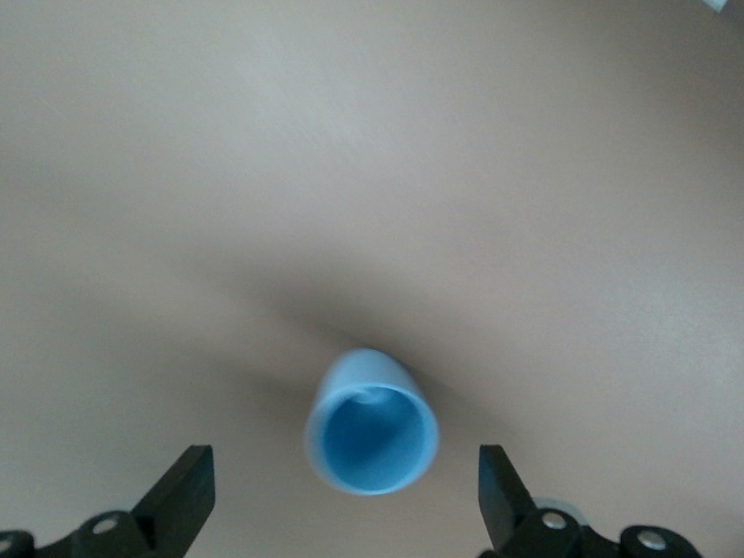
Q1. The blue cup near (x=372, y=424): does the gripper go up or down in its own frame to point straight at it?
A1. Down

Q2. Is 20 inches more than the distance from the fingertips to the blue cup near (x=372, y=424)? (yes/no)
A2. Yes

